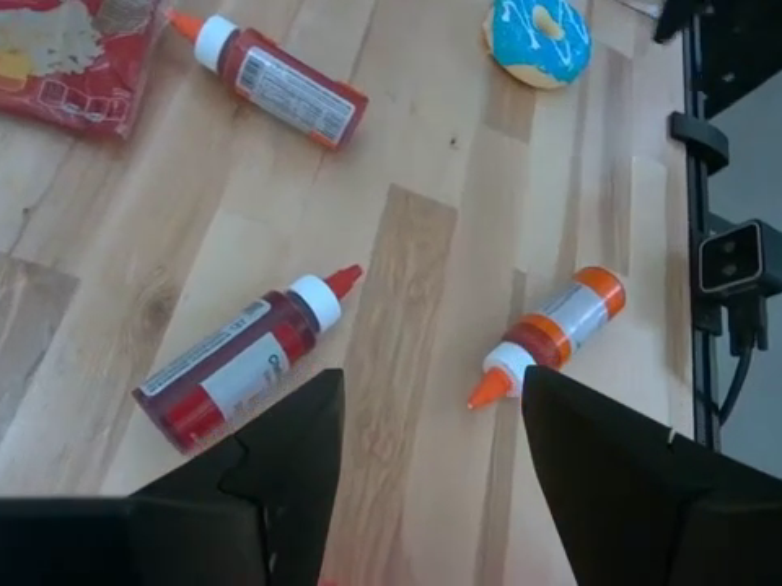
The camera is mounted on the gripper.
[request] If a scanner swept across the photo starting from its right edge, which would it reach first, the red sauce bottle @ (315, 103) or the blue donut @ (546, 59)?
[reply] The blue donut.
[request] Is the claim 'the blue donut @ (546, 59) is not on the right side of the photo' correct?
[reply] No.
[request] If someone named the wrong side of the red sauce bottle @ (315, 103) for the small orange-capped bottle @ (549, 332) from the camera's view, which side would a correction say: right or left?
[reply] Right.
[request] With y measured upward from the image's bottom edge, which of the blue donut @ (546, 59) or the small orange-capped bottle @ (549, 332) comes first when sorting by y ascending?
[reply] The small orange-capped bottle.
